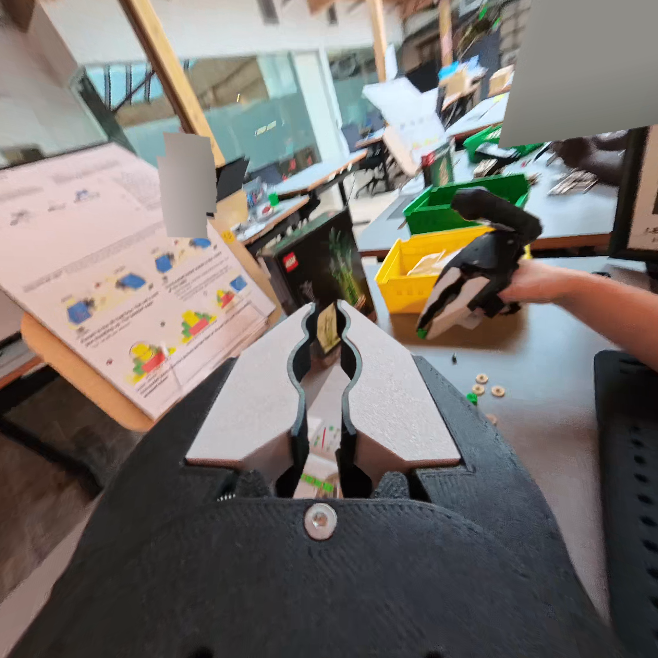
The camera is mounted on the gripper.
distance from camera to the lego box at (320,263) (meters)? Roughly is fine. 0.52 meters
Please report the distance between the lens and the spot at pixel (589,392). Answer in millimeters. 382 millimeters
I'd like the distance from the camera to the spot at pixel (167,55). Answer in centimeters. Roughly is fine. 238 centimeters
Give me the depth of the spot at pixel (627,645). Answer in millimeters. 212 millimeters
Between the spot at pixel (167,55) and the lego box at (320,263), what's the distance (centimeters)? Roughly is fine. 323 centimeters
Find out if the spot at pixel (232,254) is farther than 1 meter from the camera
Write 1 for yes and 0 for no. 0
